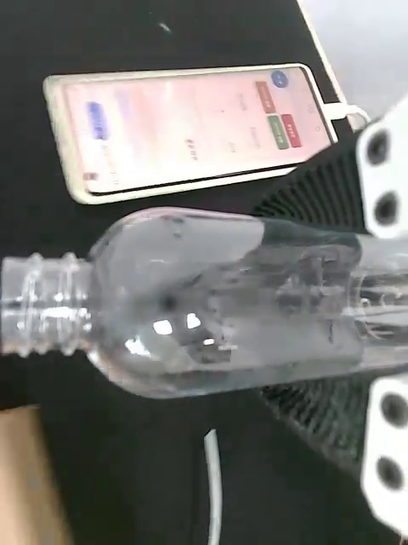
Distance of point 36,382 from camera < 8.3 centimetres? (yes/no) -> no
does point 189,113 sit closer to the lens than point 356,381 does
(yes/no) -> no
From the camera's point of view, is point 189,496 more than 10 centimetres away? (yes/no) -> yes
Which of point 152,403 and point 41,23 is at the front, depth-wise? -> point 152,403
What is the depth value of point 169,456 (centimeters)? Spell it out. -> nineteen centimetres
